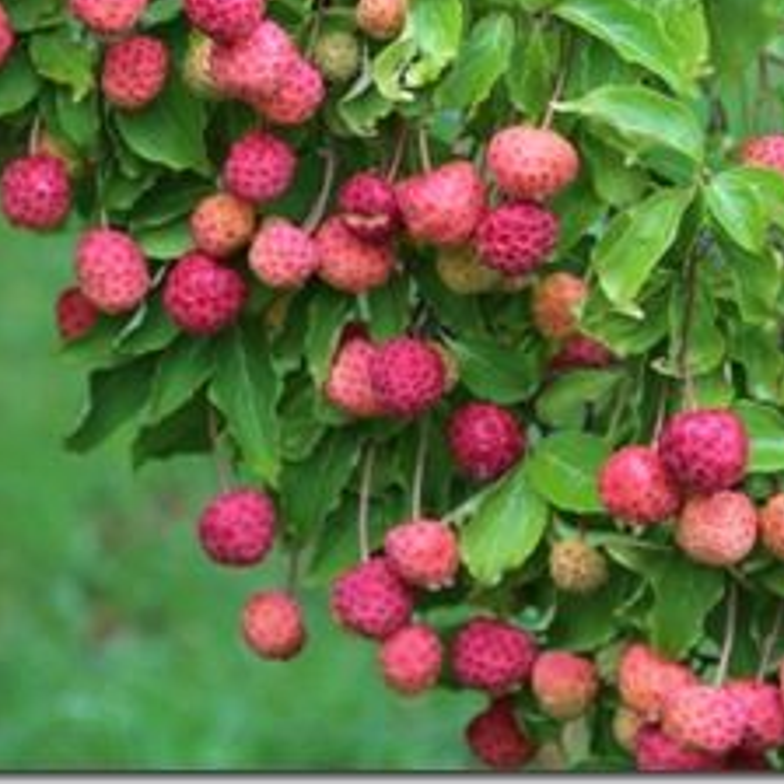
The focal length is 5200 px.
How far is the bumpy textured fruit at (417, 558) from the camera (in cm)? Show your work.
Edge pixels: (382, 553), (460, 553)
Actual size ~ 2.1 cm
Size in pixels = 460 - 382 = 78 px
Distance from the camera = focal length * actual size / size in pixels = 5200 * 2.1 / 78 = 140.0 cm
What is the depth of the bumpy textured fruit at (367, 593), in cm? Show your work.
Edge pixels: (347, 568), (393, 633)
Actual size ~ 2.1 cm
Size in pixels = sqrt((393 - 347)**2 + (633 - 568)**2) = 80 px
Distance from the camera = focal length * actual size / size in pixels = 5200 * 2.1 / 80 = 136.5 cm
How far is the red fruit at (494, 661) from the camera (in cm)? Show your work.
Edge pixels: (449, 654), (538, 654)
Actual size ~ 2.4 cm
Size in pixels = 538 - 449 = 89 px
Distance from the camera = focal length * actual size / size in pixels = 5200 * 2.4 / 89 = 140.2 cm
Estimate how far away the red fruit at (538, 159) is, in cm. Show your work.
Edge pixels: (485, 163), (580, 163)
Actual size ~ 2.4 cm
Size in pixels = 580 - 485 = 95 px
Distance from the camera = focal length * actual size / size in pixels = 5200 * 2.4 / 95 = 131.4 cm
